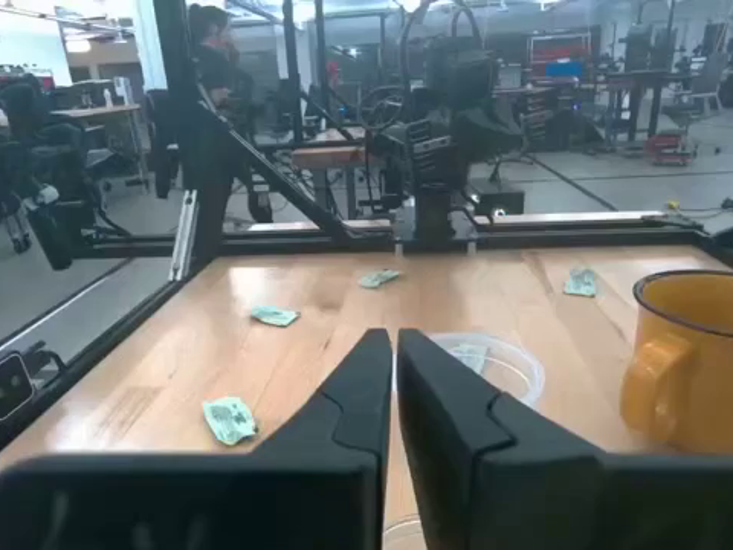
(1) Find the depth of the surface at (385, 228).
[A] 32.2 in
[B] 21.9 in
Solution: [A]
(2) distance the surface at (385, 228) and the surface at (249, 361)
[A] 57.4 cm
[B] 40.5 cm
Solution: [B]
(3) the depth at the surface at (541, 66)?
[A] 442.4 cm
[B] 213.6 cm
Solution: [A]
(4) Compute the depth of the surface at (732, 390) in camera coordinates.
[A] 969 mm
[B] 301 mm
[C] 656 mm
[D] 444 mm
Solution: [B]
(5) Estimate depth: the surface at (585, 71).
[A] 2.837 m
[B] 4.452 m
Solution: [B]
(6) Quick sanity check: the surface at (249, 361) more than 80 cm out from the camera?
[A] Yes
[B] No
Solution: [B]
